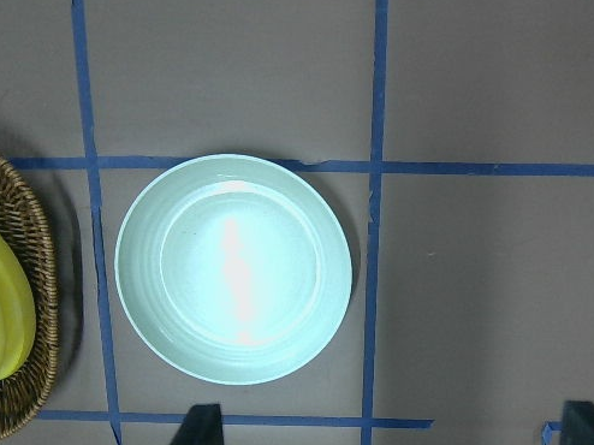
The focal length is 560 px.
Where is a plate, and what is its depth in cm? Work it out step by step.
Position in the image: (235, 259)
Edge pixels: (127, 216), (340, 323)
Apparent size = √((340 - 127)² + (323 - 216)²) = 238 px
Physical size ≈ 19.6 cm
Distance from the camera = focal length · physical size / apparent size = 560 · 19.6 / 238 = 46.1 cm
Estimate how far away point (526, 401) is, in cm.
52.0
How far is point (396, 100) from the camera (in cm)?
45.5
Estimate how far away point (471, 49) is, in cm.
44.5
